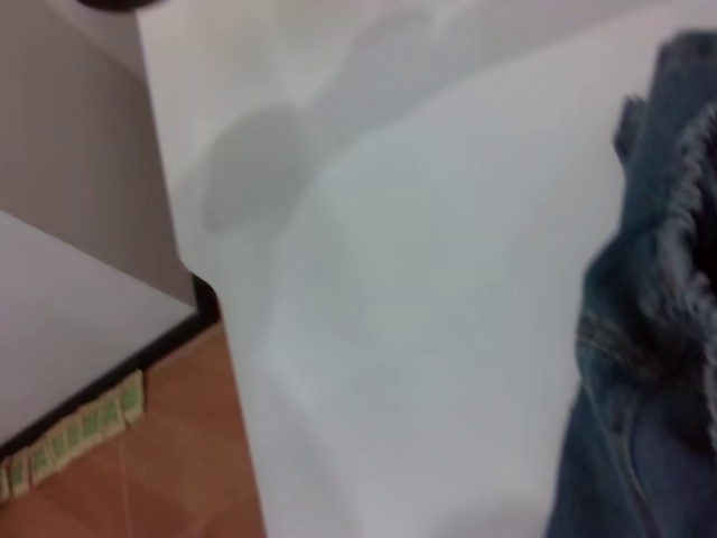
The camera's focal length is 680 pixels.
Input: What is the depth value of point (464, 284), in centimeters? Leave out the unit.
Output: 35
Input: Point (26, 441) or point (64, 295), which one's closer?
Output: point (64, 295)
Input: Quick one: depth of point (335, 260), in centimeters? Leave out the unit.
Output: 40
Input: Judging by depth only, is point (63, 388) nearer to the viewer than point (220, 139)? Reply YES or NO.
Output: NO
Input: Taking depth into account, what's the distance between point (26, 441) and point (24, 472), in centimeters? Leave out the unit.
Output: 7
